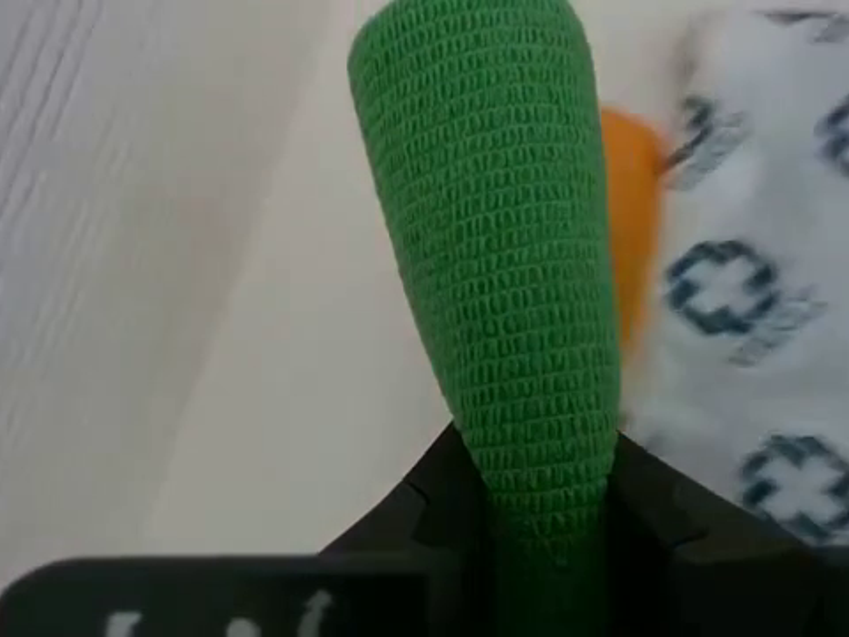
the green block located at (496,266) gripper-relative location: left by 1 cm, up by 4 cm, back by 3 cm
